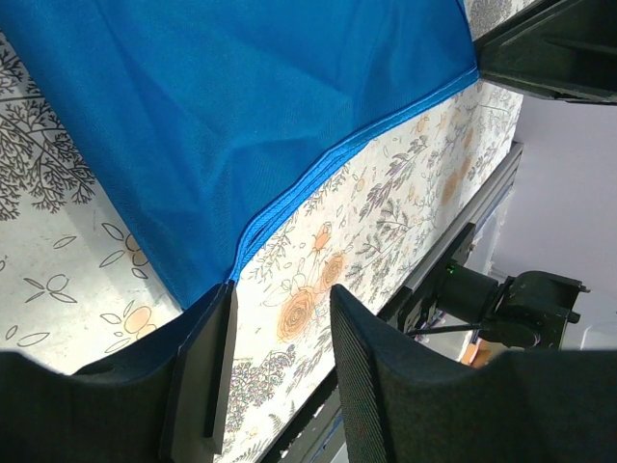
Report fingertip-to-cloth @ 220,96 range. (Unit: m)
0.075
